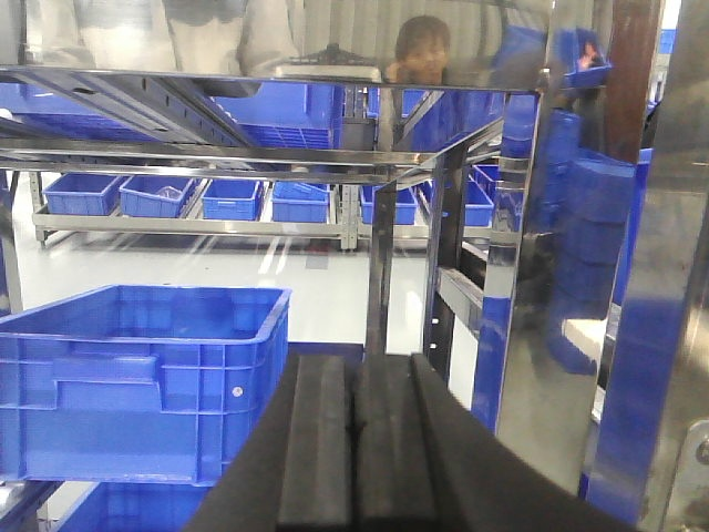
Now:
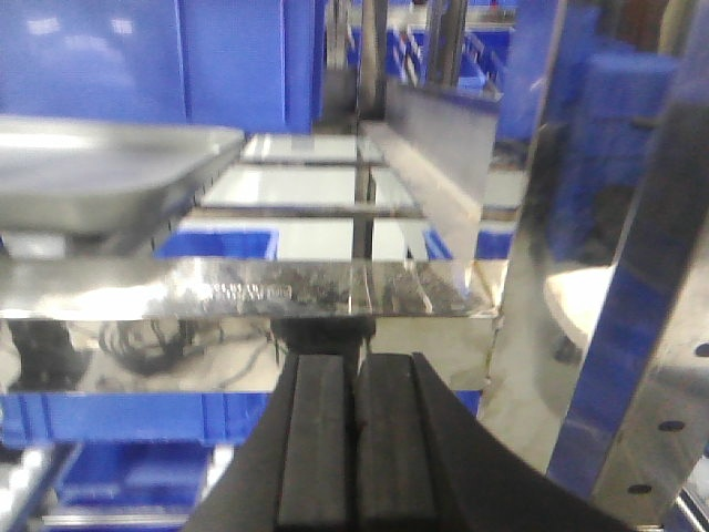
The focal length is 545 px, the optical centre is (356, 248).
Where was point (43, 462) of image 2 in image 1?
[11, 501]
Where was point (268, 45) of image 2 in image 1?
hidden
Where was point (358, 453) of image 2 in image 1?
on the gripper
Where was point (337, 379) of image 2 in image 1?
on the gripper
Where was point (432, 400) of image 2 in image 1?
on the gripper
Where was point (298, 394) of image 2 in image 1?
on the gripper
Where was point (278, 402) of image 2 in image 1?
on the gripper
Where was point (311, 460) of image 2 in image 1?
on the gripper
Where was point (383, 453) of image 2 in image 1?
on the gripper
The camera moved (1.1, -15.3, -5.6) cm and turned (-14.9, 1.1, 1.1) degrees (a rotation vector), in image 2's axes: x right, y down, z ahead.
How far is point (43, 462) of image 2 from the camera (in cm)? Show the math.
Match in image 1: (11, 501)
Lens distortion: small
Without the rotation = (11, 501) rotated by (14.9, -1.1, -1.1) degrees = (28, 352)
Parallax in y = 352 − 462 = -110 px
Pixels from centre = 352 − 248 = 104 px
Depth = (focal length × move down − pixels from centre × move ahead) ÷ parallax = (545 × (-15.3) − 104 × (-5.6)) ÷ (-110) = (-8338.5 − (-582.4)) ÷ (-110) = -7756.1 ÷ (-110) = 70.5 cm
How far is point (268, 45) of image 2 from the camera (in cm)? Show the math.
Match in image 1: hidden, so can't triangulate
Estimated depth ≈ 55.1 cm
